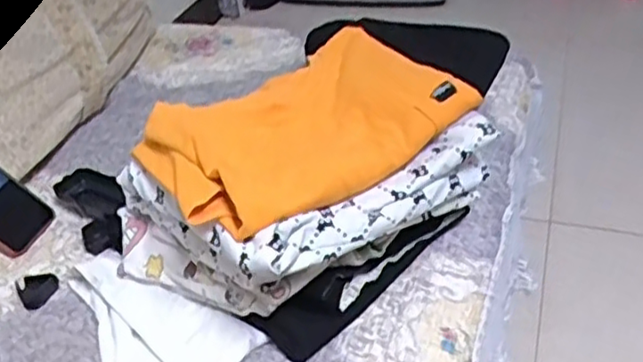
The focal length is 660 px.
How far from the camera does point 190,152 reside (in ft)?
1.820

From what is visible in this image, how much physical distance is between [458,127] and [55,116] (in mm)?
497

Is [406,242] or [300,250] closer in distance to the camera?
[300,250]

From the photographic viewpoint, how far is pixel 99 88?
0.844m

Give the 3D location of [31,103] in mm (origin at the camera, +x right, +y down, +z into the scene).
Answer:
(-341, -91, 778)

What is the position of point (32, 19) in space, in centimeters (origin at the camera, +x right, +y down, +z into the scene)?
(-34.6, -19.4, 79.4)

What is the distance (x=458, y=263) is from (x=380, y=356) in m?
0.123

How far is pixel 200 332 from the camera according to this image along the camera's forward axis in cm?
57.4

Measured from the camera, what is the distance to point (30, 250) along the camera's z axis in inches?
27.39

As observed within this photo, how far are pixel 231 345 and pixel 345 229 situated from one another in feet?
0.471

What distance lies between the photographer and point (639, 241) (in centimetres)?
112.3

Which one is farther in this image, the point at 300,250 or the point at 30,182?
the point at 30,182

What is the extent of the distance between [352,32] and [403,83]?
10.8 cm

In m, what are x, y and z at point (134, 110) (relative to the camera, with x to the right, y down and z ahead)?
(-0.246, -0.093, 0.870)

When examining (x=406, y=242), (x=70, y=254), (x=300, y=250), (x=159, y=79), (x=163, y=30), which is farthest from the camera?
(x=163, y=30)

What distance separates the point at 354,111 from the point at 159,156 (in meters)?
0.179

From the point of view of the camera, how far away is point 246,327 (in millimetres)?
564

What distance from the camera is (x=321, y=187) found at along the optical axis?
53.7cm

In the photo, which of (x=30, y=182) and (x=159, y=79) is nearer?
(x=30, y=182)

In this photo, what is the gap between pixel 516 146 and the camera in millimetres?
754

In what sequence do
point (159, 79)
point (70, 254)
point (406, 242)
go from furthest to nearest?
1. point (159, 79)
2. point (70, 254)
3. point (406, 242)

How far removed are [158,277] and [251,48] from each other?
443 millimetres

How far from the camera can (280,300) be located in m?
0.532
